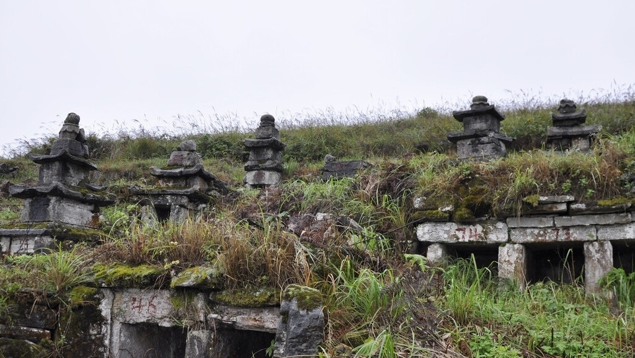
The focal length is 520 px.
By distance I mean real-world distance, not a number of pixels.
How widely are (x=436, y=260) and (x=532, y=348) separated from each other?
245 centimetres

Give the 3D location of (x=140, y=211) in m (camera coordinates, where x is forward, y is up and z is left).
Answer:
(9.55, -0.59, 3.18)

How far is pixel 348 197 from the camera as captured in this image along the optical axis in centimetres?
735

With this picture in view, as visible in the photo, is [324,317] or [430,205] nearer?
[324,317]

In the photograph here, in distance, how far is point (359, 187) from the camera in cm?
759

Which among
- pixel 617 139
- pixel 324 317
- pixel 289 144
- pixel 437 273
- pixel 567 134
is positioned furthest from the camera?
pixel 289 144

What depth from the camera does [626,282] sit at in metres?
5.37

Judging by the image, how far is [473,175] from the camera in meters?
6.68

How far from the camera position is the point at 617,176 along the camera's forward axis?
5948 millimetres

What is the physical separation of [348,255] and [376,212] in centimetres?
205

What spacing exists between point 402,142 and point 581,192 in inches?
308

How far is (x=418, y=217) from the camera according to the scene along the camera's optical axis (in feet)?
21.3

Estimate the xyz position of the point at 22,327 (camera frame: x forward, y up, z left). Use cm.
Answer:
(472, -132, 261)

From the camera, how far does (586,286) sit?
5.74 meters

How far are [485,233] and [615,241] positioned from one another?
1440 millimetres

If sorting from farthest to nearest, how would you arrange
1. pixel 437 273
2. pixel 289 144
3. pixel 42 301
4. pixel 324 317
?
pixel 289 144, pixel 437 273, pixel 42 301, pixel 324 317

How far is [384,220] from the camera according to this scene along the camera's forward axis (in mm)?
6809

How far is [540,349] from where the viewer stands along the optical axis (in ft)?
12.8

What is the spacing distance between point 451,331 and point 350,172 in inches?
218

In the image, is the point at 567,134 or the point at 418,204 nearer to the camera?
the point at 418,204

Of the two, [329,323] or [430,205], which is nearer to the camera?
[329,323]

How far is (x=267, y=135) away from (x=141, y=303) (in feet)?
20.4

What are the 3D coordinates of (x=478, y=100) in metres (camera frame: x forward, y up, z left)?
(8.96, 1.36, -2.77)
